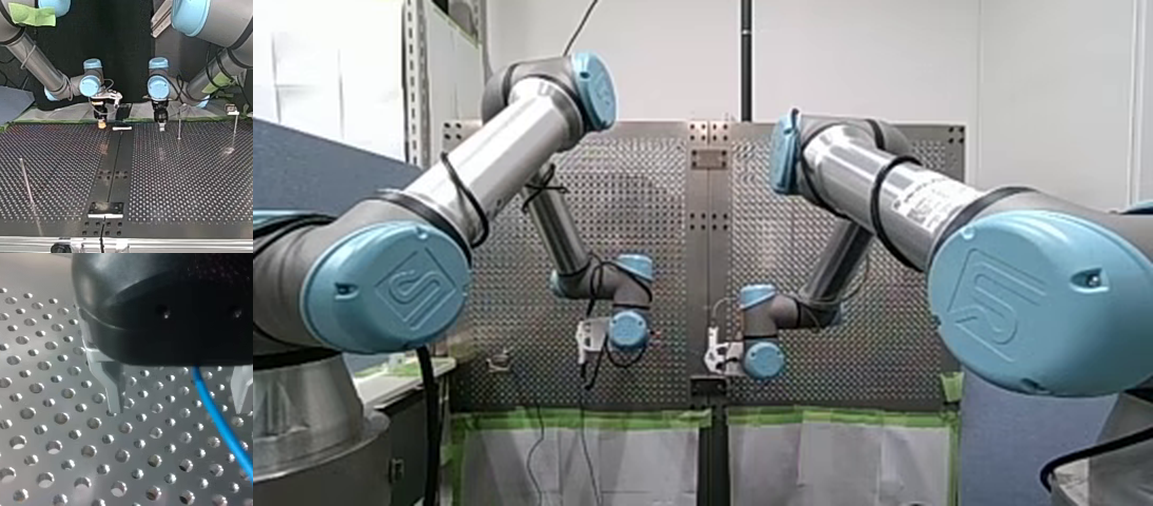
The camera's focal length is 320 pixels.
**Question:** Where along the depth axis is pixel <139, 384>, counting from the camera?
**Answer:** 23.2cm

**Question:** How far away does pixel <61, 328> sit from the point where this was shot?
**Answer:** 25.8cm

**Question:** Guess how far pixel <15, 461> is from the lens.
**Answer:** 18.3cm

